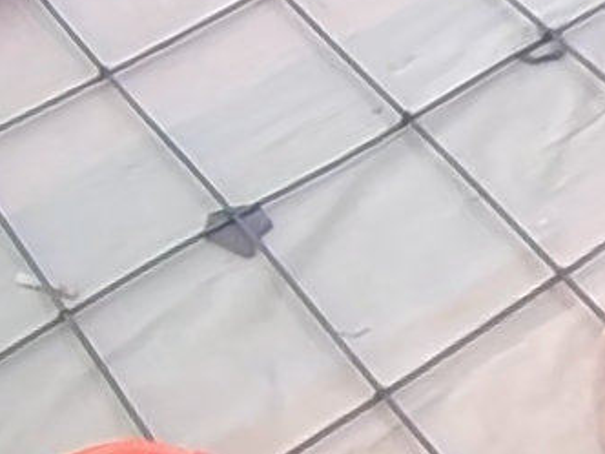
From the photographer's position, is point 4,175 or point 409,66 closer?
point 4,175

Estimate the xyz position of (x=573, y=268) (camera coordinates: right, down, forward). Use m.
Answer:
(0.285, 0.044, 1.349)

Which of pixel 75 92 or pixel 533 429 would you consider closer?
pixel 533 429

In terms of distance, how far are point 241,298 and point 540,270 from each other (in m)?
0.321

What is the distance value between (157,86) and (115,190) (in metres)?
0.162

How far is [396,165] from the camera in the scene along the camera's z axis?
1.399 meters

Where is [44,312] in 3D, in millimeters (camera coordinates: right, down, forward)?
(-268, 90, 1265)

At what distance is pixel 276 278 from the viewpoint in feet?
4.309

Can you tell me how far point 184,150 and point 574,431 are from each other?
509 millimetres

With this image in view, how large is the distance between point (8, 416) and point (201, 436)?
7.57 inches

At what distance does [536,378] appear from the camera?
1275 millimetres

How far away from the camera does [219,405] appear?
122.5cm

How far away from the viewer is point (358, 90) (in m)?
1.469

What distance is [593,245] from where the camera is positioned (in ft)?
4.497

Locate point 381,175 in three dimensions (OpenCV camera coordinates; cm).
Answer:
(8.8, -5.7, 139.0)

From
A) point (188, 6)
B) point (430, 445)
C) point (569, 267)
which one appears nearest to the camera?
point (430, 445)

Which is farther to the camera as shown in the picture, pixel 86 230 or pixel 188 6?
pixel 188 6

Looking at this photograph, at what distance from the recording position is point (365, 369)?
49.32 inches

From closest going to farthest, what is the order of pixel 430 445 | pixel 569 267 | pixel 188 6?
pixel 430 445 → pixel 569 267 → pixel 188 6

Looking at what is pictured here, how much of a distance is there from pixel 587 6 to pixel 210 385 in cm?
70.4

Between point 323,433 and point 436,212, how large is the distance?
29.6cm

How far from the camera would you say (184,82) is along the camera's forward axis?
1.459 meters

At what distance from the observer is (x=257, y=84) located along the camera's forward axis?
146.4 centimetres
